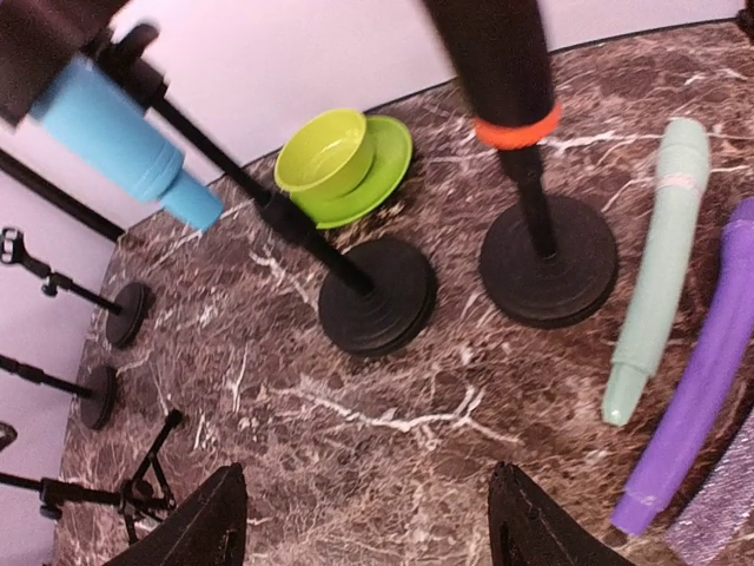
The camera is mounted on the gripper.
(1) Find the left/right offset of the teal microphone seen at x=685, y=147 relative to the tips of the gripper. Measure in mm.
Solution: right 232mm
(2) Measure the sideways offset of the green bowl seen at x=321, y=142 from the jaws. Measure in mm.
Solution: left 54mm
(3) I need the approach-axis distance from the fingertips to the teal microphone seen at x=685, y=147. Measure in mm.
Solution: 180mm
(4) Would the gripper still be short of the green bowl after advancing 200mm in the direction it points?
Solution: yes
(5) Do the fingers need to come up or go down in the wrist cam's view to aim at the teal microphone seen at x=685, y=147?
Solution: up
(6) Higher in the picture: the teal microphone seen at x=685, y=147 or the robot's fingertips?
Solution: the teal microphone seen at x=685, y=147
